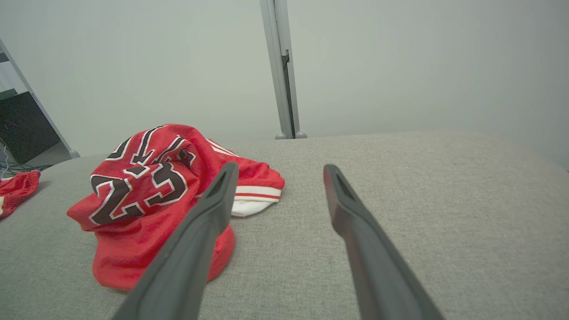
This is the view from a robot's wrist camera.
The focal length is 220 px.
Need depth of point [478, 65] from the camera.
Roughly 54.9 cm from the viewpoint.
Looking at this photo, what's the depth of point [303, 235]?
Maybe 22.8 cm.
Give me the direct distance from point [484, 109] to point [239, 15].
73.7 cm or so.
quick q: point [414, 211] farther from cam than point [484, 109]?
Nope.
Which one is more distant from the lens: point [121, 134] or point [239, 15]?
I think point [121, 134].
